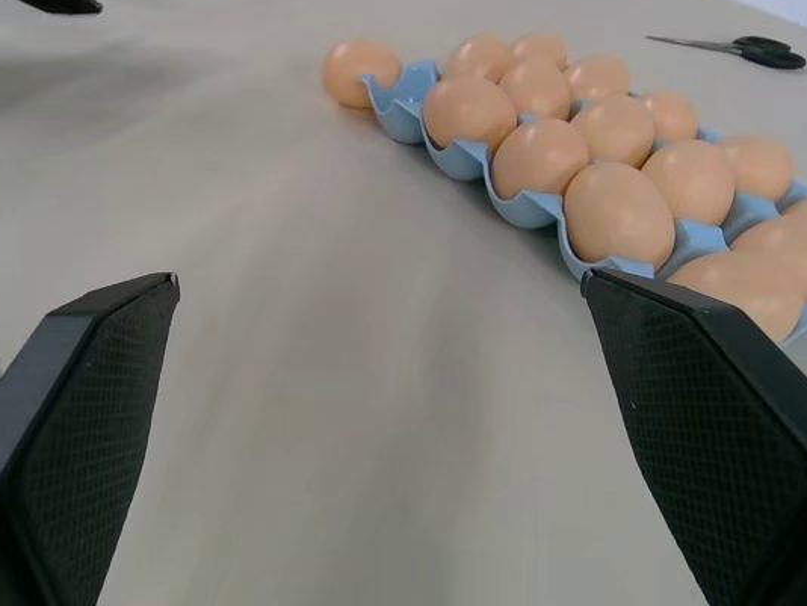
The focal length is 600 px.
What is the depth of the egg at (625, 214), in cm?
24.3
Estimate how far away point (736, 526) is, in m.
0.06
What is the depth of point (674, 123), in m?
0.32
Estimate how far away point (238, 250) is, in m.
0.27
